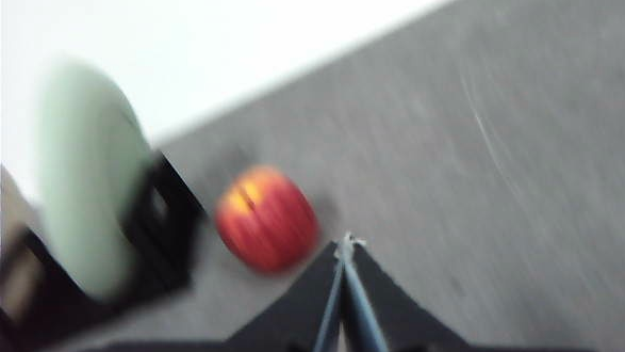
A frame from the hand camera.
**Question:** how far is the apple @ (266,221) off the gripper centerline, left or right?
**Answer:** About 6.0 centimetres left, I think.

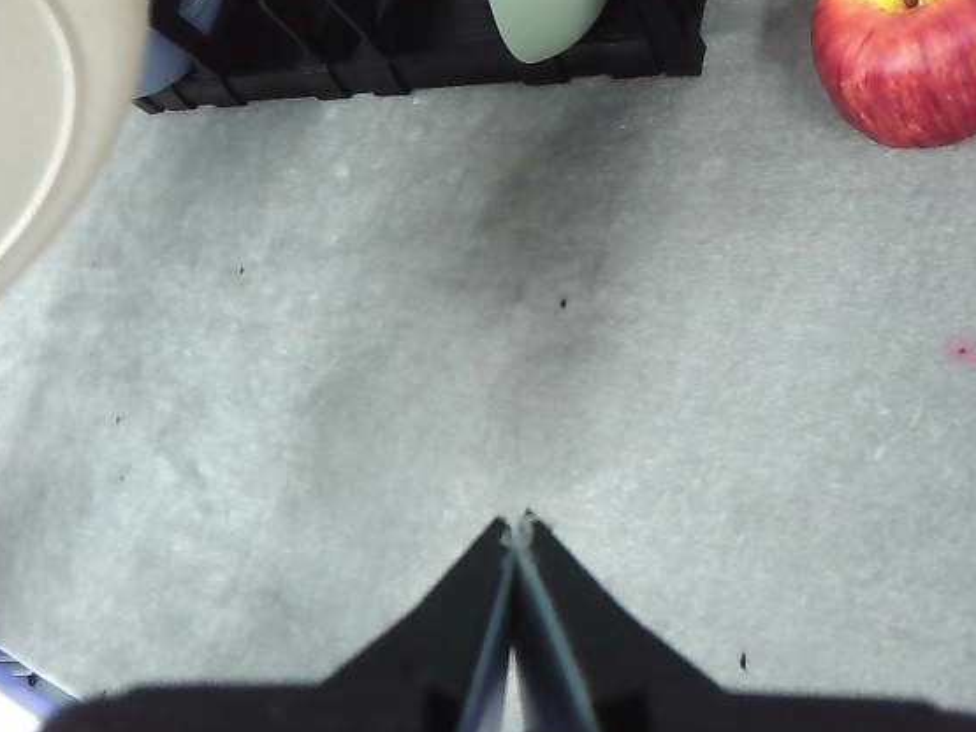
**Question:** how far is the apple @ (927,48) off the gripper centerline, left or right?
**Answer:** About 12.7 centimetres right, I think.

